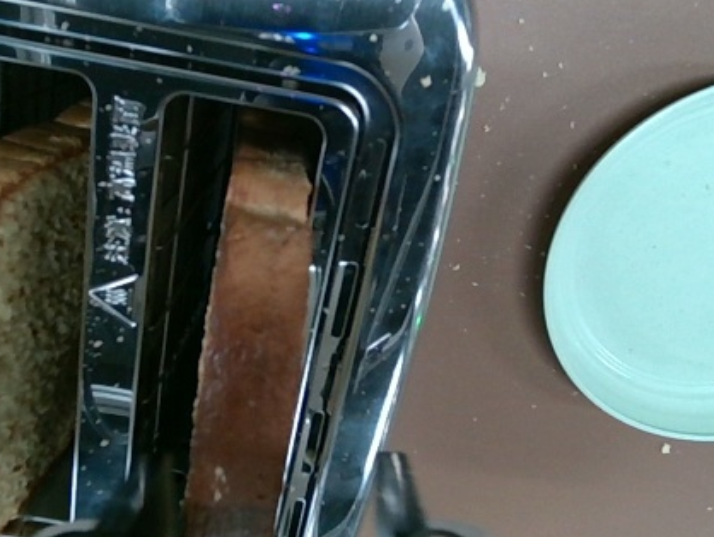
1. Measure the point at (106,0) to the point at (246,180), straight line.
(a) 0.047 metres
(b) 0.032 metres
(a) 0.047 metres
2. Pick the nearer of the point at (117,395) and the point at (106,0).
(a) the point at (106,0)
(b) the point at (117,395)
(a) the point at (106,0)
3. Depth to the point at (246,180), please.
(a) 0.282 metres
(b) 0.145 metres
(b) 0.145 metres
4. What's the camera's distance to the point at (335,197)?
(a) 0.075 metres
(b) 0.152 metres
(b) 0.152 metres
